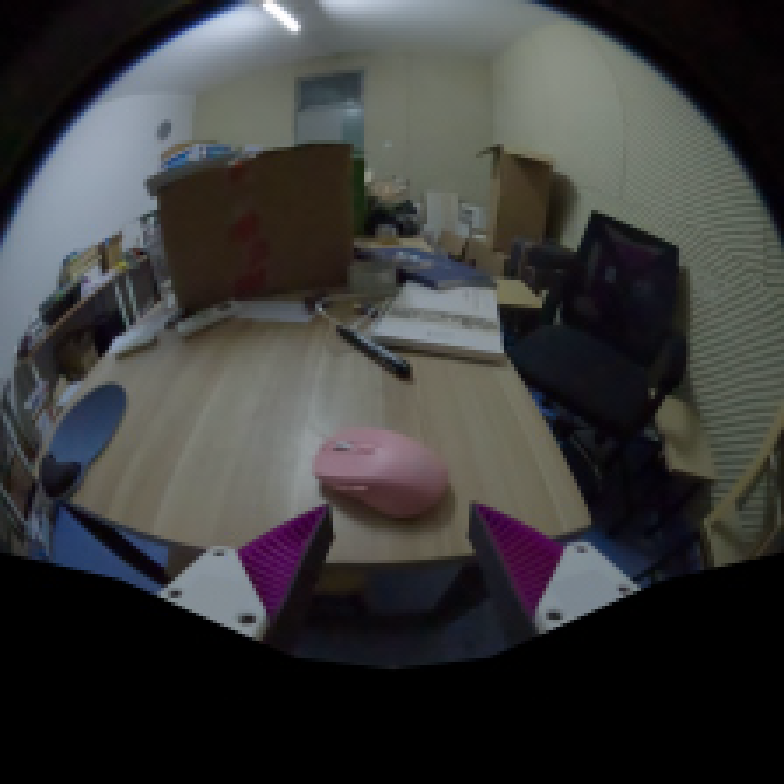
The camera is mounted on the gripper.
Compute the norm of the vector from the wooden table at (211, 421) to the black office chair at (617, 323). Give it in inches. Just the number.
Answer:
50.7
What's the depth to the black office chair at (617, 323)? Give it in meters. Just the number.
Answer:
0.931
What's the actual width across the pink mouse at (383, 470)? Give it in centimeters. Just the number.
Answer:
6.3
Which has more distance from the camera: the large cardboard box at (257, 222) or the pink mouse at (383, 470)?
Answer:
large cardboard box
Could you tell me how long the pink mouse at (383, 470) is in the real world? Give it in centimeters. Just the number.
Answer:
10.6
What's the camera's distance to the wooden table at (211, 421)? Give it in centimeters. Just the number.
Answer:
29.9
